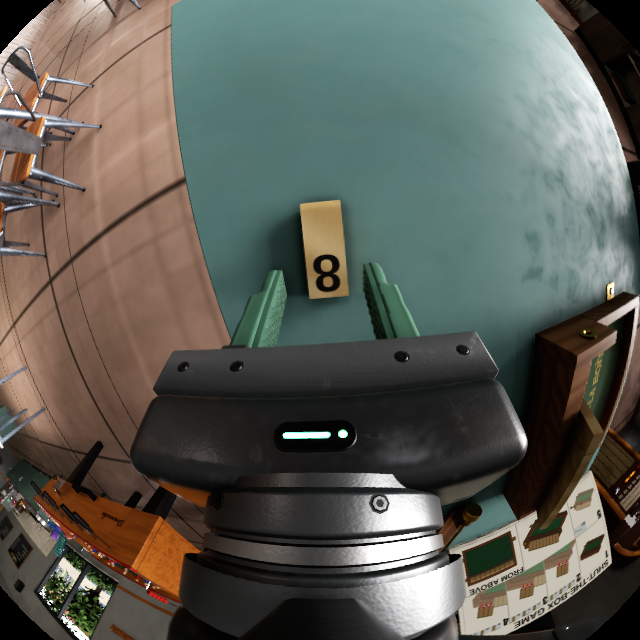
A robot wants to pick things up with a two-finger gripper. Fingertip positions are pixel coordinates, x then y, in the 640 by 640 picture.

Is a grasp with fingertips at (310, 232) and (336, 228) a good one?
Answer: No

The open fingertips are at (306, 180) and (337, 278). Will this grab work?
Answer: No

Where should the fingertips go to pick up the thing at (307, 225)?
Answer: [[291, 252], [359, 246]]

